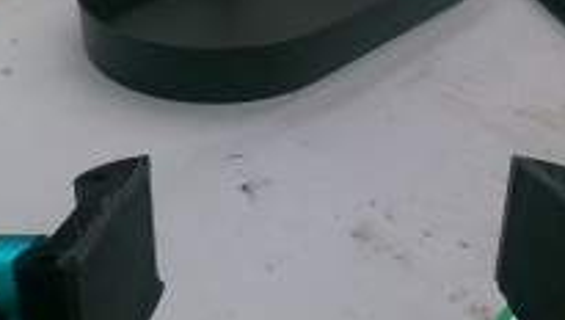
Operator: I'd like to know which is nearer the camera: the spot at pixel (398, 53) or the spot at pixel (210, 211).
a: the spot at pixel (210, 211)
b: the spot at pixel (398, 53)
Robot: a: the spot at pixel (210, 211)
Operator: For the log: distance between the spot at pixel (106, 310) and the spot at pixel (210, 211)?
a: 15.4 cm
b: 9.8 cm
Robot: a: 15.4 cm
Operator: From where this photo was taken, how far away is the spot at pixel (34, 213)?
a: 23.1 cm
b: 16.2 cm
Robot: a: 23.1 cm
